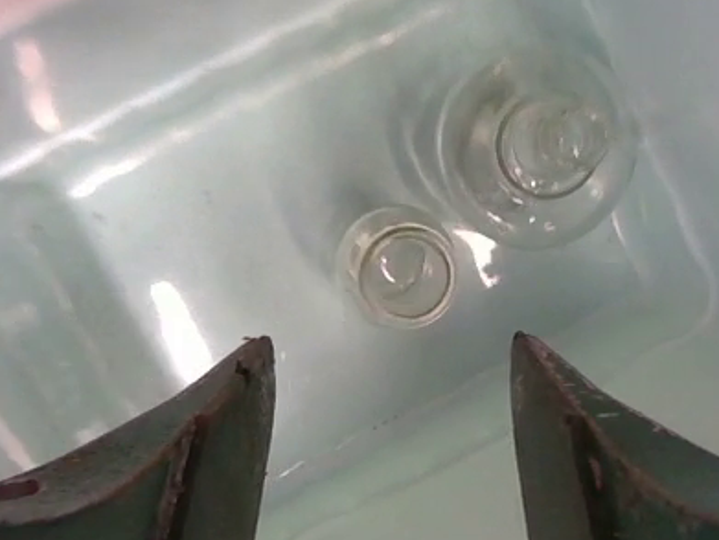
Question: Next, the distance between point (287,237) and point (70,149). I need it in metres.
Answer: 0.092 metres

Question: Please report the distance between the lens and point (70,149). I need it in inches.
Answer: 10.9 inches

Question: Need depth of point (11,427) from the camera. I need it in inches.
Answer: 9.8 inches

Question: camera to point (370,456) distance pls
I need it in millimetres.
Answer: 323 millimetres

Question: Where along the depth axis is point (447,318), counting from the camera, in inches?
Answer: 12.7 inches

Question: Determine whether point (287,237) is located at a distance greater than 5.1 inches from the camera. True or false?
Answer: true

